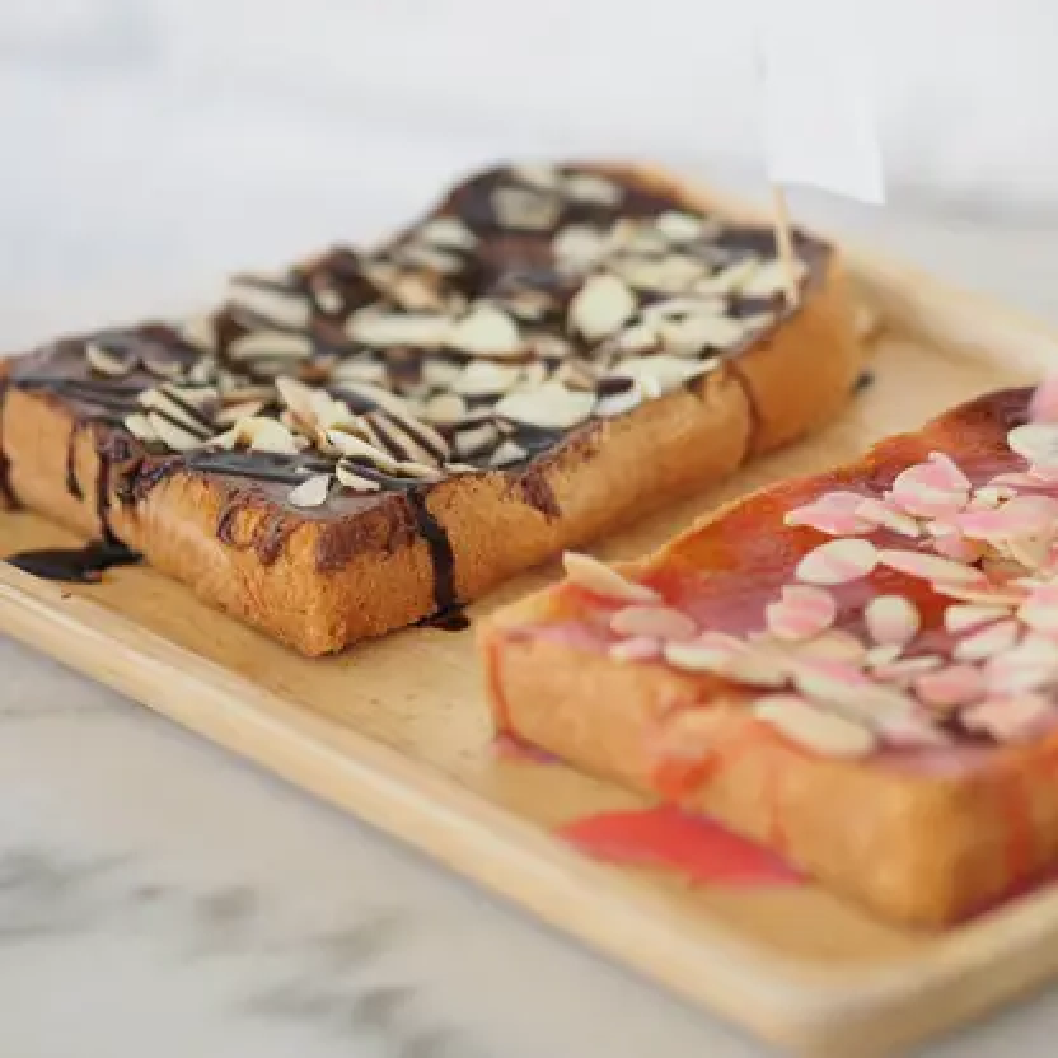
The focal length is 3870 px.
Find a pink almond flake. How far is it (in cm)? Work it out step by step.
Position in the image: (932, 568)
Endpoints: (881, 555), (982, 578)
Size in the image = sqrt((982 - 881)^2 + (578 - 555)^2) = 104 px
Real size ≈ 1.5 cm
Distance = focal length * real size / size in the image = 3870 * 1.5 / 104 = 55.8 cm
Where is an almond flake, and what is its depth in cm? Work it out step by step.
Position in the image: (815, 728)
Endpoints: (754, 705), (873, 748)
Size in the image = sqrt((873 - 754)^2 + (748 - 705)^2) = 127 px
Real size ≈ 1.6 cm
Distance = focal length * real size / size in the image = 3870 * 1.6 / 127 = 48.8 cm
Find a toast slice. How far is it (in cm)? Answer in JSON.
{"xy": [977, 639], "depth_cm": 52.5}
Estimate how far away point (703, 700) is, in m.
0.51
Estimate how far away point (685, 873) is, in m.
0.51
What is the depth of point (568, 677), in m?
0.53
